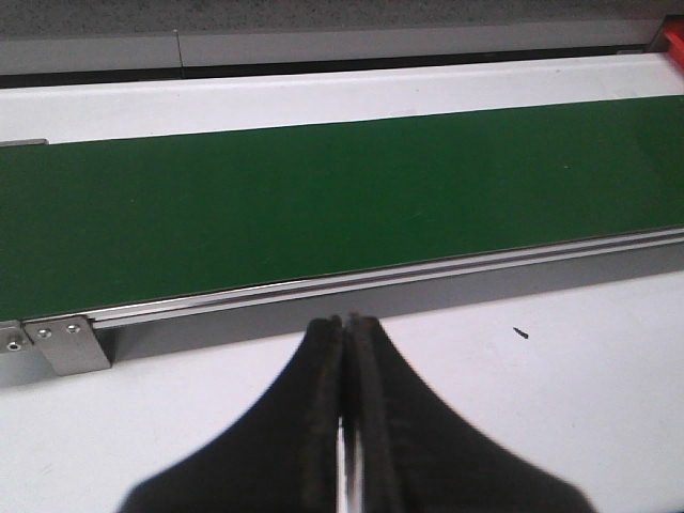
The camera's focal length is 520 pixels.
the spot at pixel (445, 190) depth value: 15.7 in
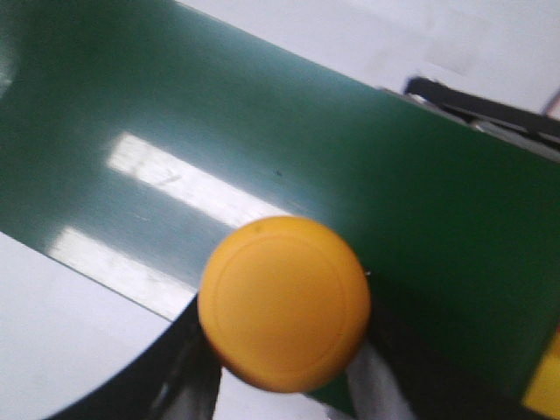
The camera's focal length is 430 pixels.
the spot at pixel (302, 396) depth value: 10.6 in
